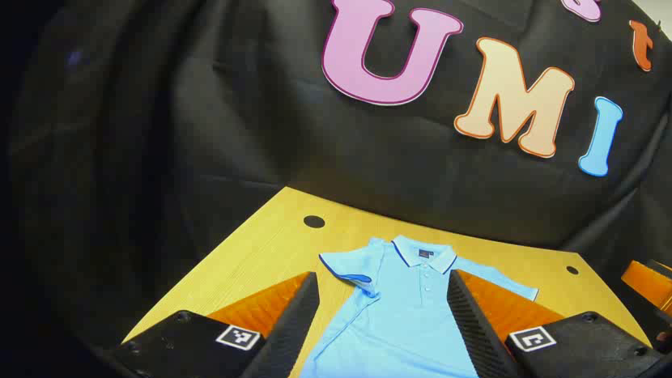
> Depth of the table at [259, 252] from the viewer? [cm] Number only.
48.8
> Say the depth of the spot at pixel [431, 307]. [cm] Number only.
40.5
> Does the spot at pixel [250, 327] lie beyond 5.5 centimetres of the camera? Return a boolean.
true
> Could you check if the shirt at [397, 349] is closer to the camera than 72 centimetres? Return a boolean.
true
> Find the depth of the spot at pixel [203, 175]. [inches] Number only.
27.7
